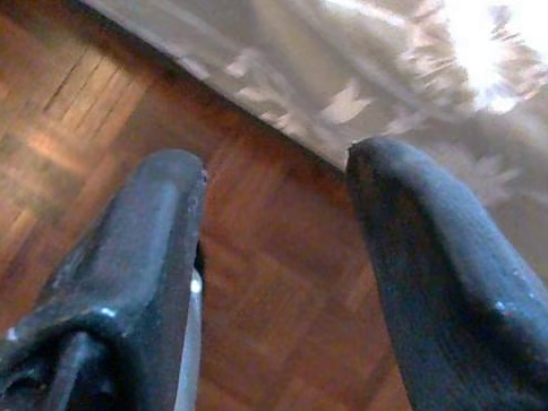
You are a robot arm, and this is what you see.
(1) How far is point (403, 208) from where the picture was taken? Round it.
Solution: approximately 7 centimeters
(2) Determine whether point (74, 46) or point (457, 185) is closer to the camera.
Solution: point (457, 185)
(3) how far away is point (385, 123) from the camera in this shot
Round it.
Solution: approximately 32 centimeters
